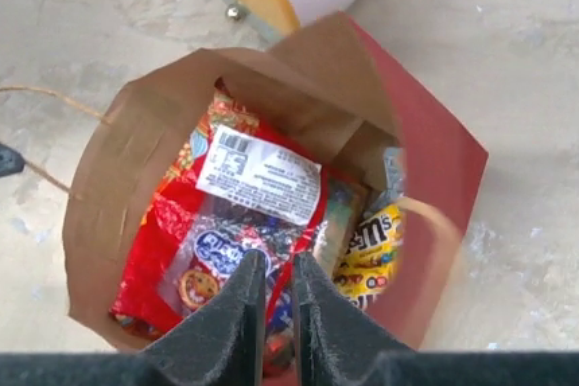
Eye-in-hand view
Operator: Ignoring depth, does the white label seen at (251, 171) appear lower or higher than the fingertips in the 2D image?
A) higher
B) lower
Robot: A
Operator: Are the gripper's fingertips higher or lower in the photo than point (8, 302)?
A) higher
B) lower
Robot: A
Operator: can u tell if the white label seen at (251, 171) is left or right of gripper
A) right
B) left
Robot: B
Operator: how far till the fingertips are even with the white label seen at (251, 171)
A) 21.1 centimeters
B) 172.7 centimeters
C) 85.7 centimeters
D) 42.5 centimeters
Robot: A
